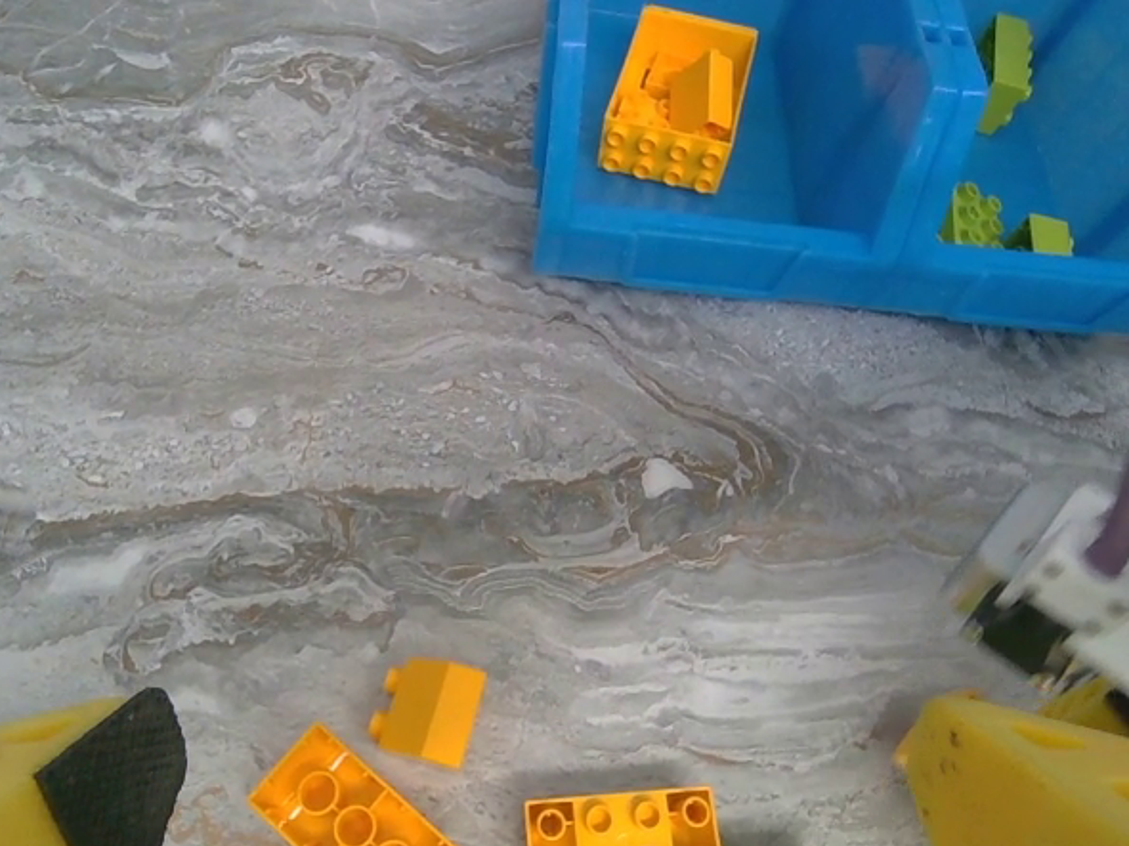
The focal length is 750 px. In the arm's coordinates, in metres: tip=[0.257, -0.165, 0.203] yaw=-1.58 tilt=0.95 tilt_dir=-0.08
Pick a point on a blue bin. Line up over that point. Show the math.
Blue bin: at (747, 253)
Where the gripper would land: (481, 818)
Gap right in the picture: about 0.103 m
Gap up in the picture: about 0.214 m
Picture right, in the arm's axes = (cos(yaw), sin(yaw)) = (cos(-1.58), sin(-1.58)) = (-0.009, -1.000)
Picture up, in the arm's axes = (-sin(yaw), cos(yaw)) = (1.000, -0.009)
Move = gap right * picture right + gap up * picture up = 0.103 * (-0.009, -1.000) + 0.214 * (1.000, -0.009) = (0.213, -0.105) m
New position = tip + move = (0.257, -0.165) + (0.213, -0.105) = (0.470, -0.270) m
Distance to move = sqrt(0.213^2 + (-0.105)^2) = 0.237 m
Lined up before the move (within 0.02 m)? 0.237 >= 0.02, so no
